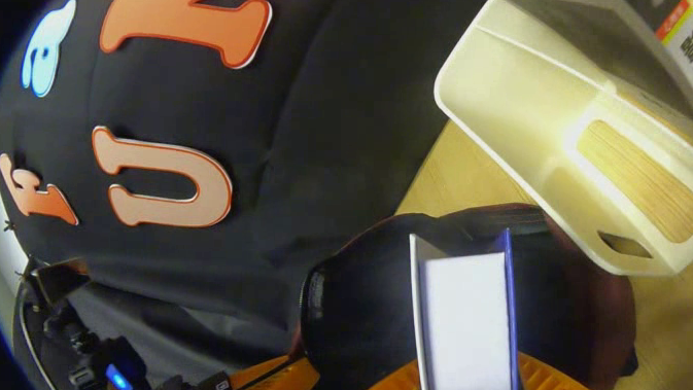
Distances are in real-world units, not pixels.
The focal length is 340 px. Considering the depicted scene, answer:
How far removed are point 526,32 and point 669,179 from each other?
21.4 cm

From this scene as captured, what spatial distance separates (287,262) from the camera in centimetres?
78.8

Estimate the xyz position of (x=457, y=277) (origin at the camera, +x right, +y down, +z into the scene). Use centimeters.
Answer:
(3.8, 3.3, 10.7)

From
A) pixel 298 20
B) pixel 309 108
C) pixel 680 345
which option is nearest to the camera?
pixel 680 345

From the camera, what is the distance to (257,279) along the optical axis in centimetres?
79.2

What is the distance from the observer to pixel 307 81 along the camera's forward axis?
504 millimetres

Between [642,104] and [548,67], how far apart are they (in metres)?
0.11

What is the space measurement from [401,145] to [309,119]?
195 millimetres

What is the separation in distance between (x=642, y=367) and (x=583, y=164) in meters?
0.27

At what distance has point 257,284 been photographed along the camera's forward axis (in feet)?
2.62

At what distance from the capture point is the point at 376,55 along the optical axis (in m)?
0.49

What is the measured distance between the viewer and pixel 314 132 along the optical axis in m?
0.58

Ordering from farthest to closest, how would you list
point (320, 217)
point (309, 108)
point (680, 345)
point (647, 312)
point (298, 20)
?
point (320, 217)
point (309, 108)
point (298, 20)
point (647, 312)
point (680, 345)

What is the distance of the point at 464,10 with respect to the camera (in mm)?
443

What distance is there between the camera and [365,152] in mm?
637

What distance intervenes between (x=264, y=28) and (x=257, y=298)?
0.71 metres

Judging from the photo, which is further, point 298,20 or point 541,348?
point 298,20

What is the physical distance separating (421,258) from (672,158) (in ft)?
0.93

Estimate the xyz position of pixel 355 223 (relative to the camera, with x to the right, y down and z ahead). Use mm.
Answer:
(21, 76, 776)

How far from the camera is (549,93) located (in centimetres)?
28.8

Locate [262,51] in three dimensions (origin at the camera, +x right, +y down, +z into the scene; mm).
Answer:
(-145, -239, 449)

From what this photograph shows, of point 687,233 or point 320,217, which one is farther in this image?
point 320,217

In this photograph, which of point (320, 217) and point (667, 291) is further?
point (320, 217)
